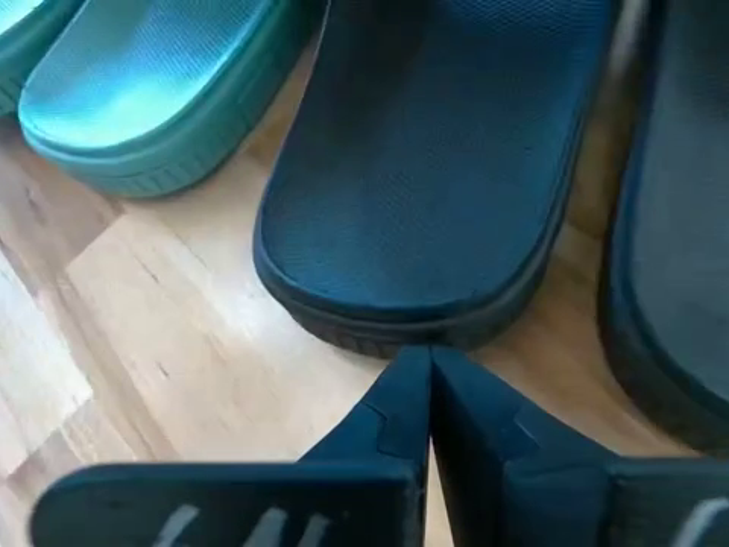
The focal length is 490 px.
Prompt: Using depth, how far is the spot at pixel (99, 444) from the black slide at pixel (439, 181)?
Response: 125 millimeters

Prompt: Checking: how far is the black slide at pixel (439, 181) from my camera right now?
Response: 120 millimeters

Prompt: how far is the spot at pixel (205, 94) from the spot at pixel (217, 263) in real life
Response: 55 millimeters

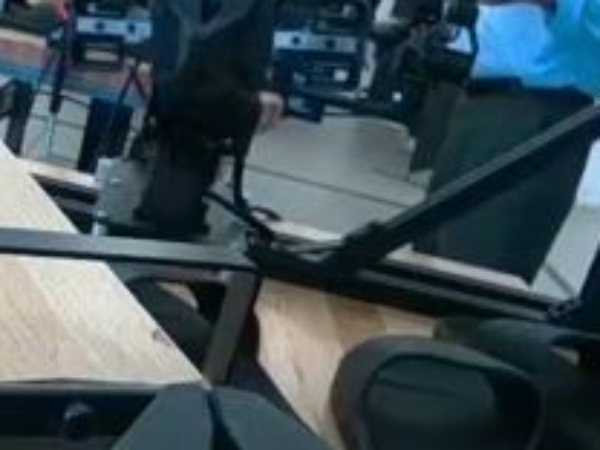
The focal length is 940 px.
Prompt: Using depth, how far is the spot at pixel (177, 67) from the spot at pixel (359, 281)?
Response: 234 millimeters

Prompt: Checking: how far is the spot at pixel (177, 67) from my camera right now?
Response: 664 millimeters

Prompt: how far is the spot at pixel (38, 64) from the spot at pixel (93, 399) in real life
Response: 1731 millimeters

